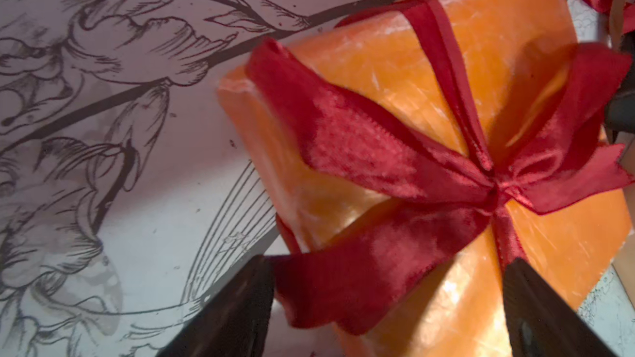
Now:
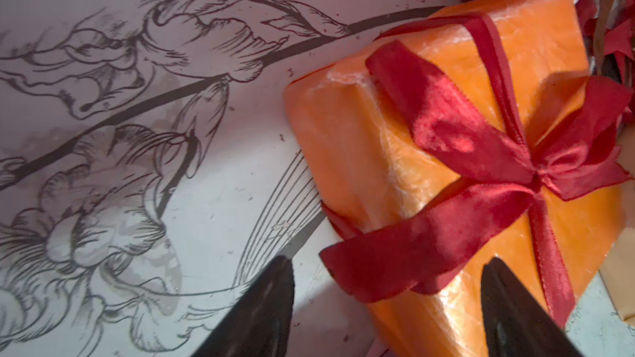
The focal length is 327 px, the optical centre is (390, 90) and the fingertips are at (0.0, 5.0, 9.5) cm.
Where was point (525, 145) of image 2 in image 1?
[483, 152]
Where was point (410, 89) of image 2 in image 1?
[295, 104]
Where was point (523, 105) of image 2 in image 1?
[487, 102]
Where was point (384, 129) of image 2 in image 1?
[283, 146]
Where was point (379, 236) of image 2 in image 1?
[305, 262]
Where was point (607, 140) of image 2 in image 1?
[587, 140]
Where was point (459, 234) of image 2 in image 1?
[391, 264]
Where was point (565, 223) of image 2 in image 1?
[546, 239]
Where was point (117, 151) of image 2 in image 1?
[45, 166]
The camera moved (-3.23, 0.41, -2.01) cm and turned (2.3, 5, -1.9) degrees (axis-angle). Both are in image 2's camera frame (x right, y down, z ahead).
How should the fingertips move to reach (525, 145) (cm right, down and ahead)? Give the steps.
Match in image 1: (483, 152)
Lens distortion: small
With the camera's turn undone = (483, 152) rotated by (-2.3, -5, 1.9) degrees = (451, 167)
Parallax in x = 451 - 525 = -74 px
Pixels from centre = 451 - 390 = 61 px
Depth = (focal length · move right - pixels from centre · move ahead) / parallax = (327 · (-3.23) - 61 · (-2.01)) / (-74) = (-1056.21 - (-122.61)) / (-74) = -933.6 / (-74) = 12.6 cm
Right of the camera = (x - centre x) · depth / focal length = (525 - 390) · 12.6 / 327 = 5.2 cm
Down from the camera = (y - centre y) · depth / focal length = (145 - 90) · 12.6 / 327 = 2.1 cm
Offset = (right, down, depth) - fingertips = (5.2, 2.1, 12.6) - (0.0, 5.0, 9.5) = (5.2, -2.9, 3.1) cm
Is that point where the fingertips would close? no
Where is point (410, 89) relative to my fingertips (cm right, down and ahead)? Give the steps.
Match in image 1: (295, 104)
Lens distortion: small
With the camera's turn undone = (295, 104) rotated by (-2.3, -5, 1.9) degrees = (262, 114)
Parallax in x = 262 - 410 = -148 px
Pixels from centre = 262 - 390 = -128 px
Depth = (focal length · move right - pixels from centre · move ahead) / parallax = (327 · (-3.23) - (-128) · (-2.01)) / (-148) = (-1056.21 - 257.28) / (-148) = -1313.49 / (-148) = 8.9 cm
Right of the camera = (x - centre x) · depth / focal length = (410 - 390) · 8.9 / 327 = 0.5 cm
Down from the camera = (y - centre y) · depth / focal length = (89 - 90) · 8.9 / 327 = 0.0 cm
Offset = (right, down, depth) - fingertips = (0.5, 0.0, 8.9) - (0.0, 5.0, 9.5) = (0.5, -5.0, -0.6) cm
Is that point where the fingertips would close? no
